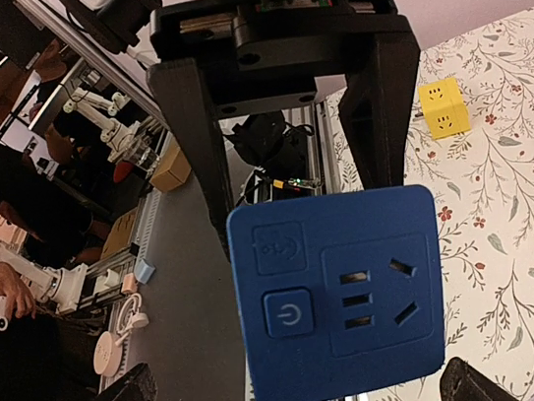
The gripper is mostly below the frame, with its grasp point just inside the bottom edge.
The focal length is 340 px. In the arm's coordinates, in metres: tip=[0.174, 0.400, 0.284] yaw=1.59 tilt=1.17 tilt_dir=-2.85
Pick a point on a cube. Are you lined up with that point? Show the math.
Cube: at (336, 292)
Where the gripper would land, going straight down: (298, 385)
Error right in the picture ~ 0.021 m
Error up in the picture ~ 0.021 m
Picture right, in the arm's axes = (cos(yaw), sin(yaw)) = (cos(1.59), sin(1.59)) = (-0.019, 1.000)
Picture up, in the arm's axes = (-sin(yaw), cos(yaw)) = (-1.000, -0.019)
Move = error right * picture right + error up * picture up = 0.021 * (-0.019, 1.000) + 0.021 * (-1.000, -0.019) = (-0.021, 0.021) m
New position = tip + move = (0.174, 0.400) + (-0.021, 0.021) = (0.153, 0.421) m
Length of the move = sqrt((-0.021)**2 + 0.021**2) = 0.030 m
Lined up (within 0.02 m)? 0.030 >= 0.02, so no
